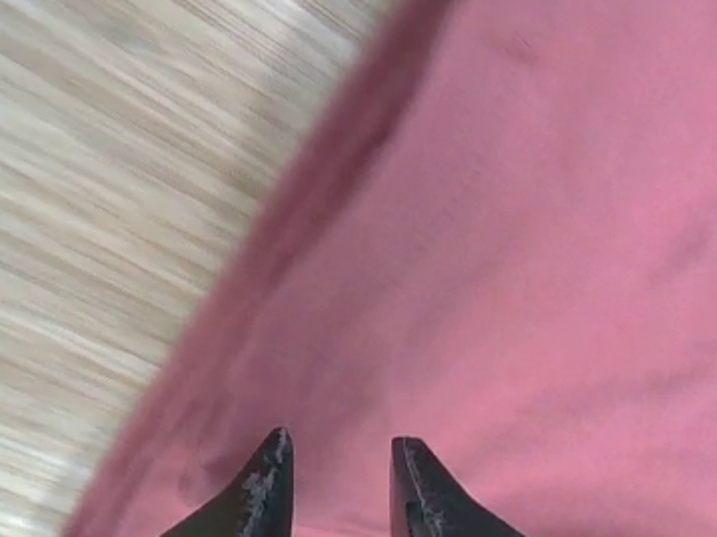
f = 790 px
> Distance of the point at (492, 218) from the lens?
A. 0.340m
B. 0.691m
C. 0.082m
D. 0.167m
D.
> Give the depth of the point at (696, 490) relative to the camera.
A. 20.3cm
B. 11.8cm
A.
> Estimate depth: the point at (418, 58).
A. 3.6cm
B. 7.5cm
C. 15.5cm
C.
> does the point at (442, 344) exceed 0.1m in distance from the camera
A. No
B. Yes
B.
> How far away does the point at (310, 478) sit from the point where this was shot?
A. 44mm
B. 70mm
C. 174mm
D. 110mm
C.
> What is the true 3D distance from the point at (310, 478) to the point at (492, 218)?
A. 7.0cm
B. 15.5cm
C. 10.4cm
A.
